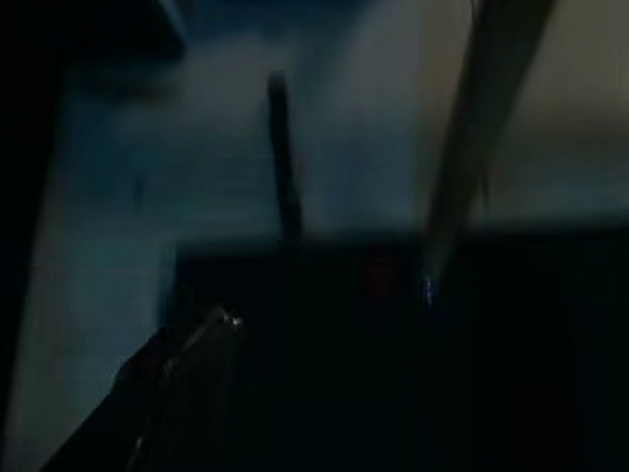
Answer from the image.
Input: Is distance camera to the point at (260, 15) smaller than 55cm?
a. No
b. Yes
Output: a.
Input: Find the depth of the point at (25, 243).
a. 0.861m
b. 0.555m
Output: a.
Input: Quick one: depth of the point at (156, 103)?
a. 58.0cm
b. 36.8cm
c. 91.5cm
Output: c.
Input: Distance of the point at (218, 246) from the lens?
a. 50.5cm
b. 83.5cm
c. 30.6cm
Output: b.
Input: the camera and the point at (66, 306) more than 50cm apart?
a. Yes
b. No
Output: a.
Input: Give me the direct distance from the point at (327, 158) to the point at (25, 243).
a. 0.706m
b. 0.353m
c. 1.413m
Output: b.
